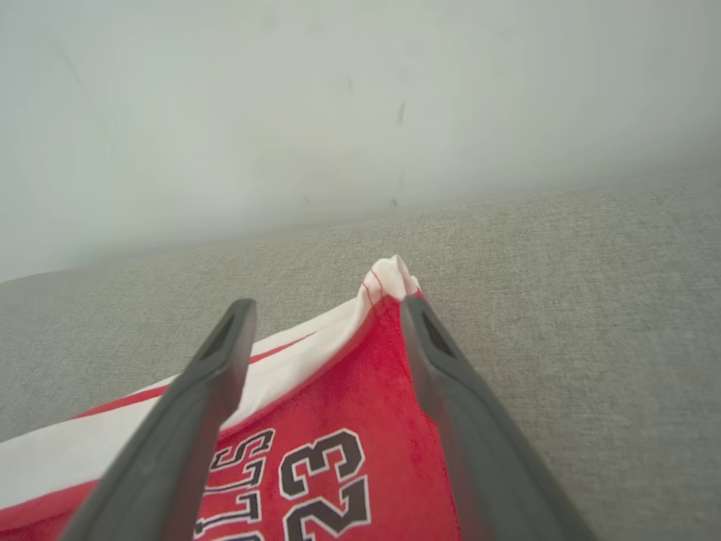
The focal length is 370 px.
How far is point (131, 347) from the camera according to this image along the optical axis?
225mm

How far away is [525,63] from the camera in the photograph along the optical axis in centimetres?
28.6

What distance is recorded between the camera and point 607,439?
10.7 cm

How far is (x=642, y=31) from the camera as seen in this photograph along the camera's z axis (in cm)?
26.0

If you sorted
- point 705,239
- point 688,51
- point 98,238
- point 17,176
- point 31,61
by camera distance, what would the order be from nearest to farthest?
1. point 705,239
2. point 688,51
3. point 31,61
4. point 17,176
5. point 98,238

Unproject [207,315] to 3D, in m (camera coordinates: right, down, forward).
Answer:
(-0.094, 0.028, 0.221)

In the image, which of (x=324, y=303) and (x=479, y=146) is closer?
(x=324, y=303)

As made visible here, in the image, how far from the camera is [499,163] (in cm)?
34.7

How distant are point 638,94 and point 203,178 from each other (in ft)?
1.313

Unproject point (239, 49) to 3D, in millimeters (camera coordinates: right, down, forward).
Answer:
(-97, -177, 302)

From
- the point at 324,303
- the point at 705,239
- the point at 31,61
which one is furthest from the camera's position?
the point at 31,61

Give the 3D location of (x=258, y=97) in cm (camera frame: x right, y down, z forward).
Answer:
(-8.9, -15.2, 33.0)

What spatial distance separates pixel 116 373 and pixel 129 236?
1.144 ft

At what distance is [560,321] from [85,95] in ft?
1.445

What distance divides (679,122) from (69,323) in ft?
1.678

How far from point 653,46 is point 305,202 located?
313 millimetres

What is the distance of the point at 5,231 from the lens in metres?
0.523

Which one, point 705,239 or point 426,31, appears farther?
point 426,31

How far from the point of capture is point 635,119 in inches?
11.92

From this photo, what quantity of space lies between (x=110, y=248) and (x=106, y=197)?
0.107 metres

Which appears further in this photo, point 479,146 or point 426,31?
point 479,146

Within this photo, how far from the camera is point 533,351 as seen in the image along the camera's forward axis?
0.438 ft

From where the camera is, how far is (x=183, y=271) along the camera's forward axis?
0.272 m
